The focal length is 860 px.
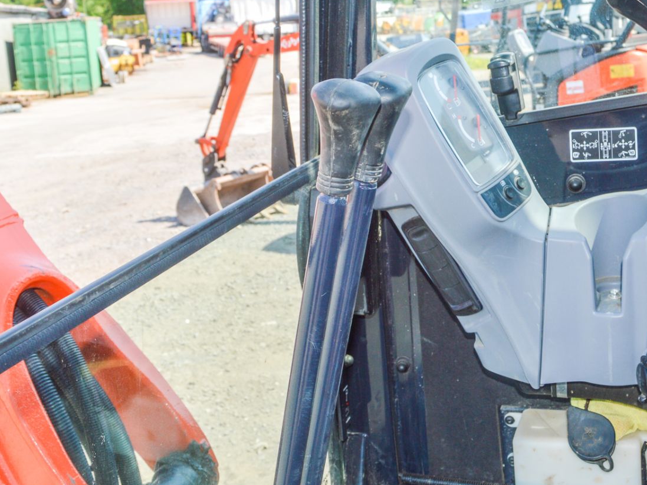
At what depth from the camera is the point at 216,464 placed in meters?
1.72

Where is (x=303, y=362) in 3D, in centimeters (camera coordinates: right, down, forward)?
(-3, 17, 126)

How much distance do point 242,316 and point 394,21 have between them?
10.2 ft

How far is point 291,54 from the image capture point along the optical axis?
53.4 ft

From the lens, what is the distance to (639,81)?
219cm

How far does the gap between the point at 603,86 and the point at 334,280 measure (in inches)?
49.2

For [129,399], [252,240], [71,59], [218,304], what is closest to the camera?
[129,399]

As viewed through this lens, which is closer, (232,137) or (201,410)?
(201,410)

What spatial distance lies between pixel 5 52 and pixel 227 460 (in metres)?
19.1

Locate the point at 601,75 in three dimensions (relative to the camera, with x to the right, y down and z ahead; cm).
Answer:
(72, -43, 218)

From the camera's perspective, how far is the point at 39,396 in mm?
1575

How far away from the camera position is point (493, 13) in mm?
2097

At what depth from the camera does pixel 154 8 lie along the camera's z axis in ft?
134

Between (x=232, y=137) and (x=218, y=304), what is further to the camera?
(x=232, y=137)

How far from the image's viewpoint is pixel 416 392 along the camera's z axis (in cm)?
203

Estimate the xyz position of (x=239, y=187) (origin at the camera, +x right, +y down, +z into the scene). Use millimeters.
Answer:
(-689, -455, 7175)

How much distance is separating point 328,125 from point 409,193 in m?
0.50

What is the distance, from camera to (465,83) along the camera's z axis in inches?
72.2

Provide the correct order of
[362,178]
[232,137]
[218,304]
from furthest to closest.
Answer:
[232,137] > [218,304] > [362,178]

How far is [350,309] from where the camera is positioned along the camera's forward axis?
127 cm

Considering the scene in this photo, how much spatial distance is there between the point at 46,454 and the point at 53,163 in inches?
384

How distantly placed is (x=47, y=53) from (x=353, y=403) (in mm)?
18497

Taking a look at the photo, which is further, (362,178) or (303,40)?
(303,40)
